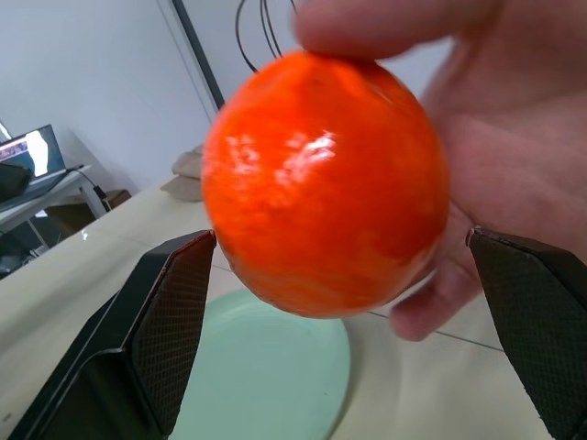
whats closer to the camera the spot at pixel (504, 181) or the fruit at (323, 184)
The fruit at (323, 184)

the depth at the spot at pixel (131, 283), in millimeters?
About 69 mm

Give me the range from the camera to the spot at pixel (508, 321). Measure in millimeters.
About 83 mm

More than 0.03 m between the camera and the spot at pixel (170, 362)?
Yep

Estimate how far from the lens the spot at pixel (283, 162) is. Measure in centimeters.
About 7.9 cm

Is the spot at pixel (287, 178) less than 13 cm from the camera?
Yep

